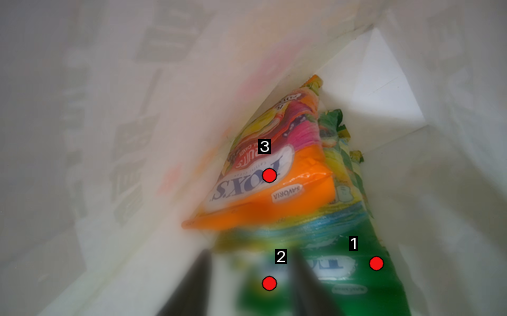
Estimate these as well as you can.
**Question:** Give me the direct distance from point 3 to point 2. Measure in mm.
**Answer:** 104

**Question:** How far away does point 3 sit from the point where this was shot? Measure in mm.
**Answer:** 142

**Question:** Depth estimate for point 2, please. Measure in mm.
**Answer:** 170

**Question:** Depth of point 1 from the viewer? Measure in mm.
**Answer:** 124

